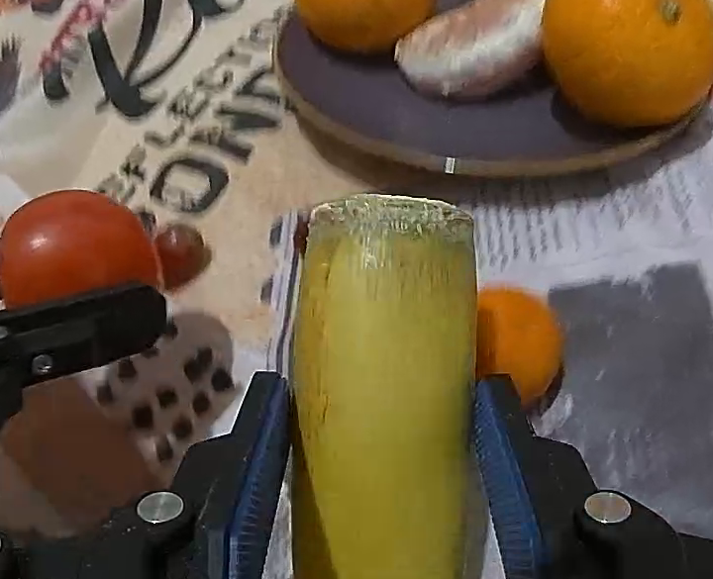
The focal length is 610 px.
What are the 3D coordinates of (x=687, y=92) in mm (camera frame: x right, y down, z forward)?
(113, -65, 178)

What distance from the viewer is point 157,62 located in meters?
0.315

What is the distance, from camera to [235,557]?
0.248ft

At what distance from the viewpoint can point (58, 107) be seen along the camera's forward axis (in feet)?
0.979

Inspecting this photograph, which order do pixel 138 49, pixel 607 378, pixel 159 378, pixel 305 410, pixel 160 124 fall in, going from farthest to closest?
pixel 138 49 > pixel 160 124 > pixel 159 378 > pixel 607 378 > pixel 305 410

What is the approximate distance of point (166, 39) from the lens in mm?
326

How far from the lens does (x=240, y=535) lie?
7.9 centimetres

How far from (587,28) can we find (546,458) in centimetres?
14.9

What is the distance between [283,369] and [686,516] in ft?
0.420

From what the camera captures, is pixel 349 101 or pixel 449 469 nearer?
pixel 449 469

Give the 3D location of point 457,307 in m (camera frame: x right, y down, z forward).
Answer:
(0.019, 0.004, 0.117)

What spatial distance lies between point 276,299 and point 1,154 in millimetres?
192

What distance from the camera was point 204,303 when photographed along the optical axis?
21.6 centimetres

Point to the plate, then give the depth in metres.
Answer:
(494, 153), 0.210 metres

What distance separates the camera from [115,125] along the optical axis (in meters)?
0.295

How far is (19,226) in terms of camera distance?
0.143 m

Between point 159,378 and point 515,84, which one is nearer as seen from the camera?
point 159,378
